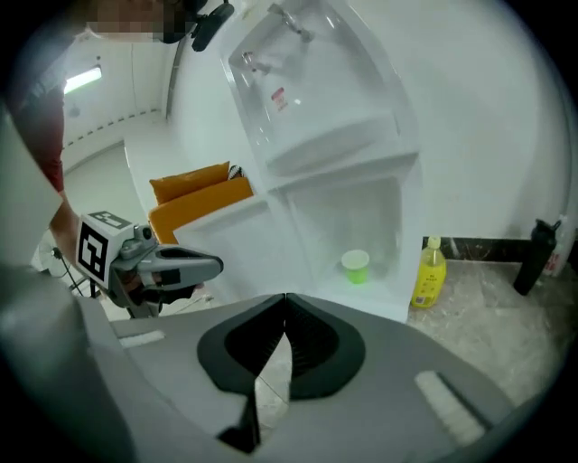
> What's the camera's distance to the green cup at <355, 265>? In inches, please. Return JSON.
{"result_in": 13.2}
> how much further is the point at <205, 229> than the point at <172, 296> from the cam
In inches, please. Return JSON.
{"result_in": 7.6}
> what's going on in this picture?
a gripper's wide-angle view of a room with a white sink unit, some bottles on the floor, another gripper with a square marker on the left and part of a person at the edge.
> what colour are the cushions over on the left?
orange-brown
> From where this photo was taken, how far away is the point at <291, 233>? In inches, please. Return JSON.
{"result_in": 14.2}
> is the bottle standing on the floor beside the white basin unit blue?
no, the bottle beside the basin unit is yellow.
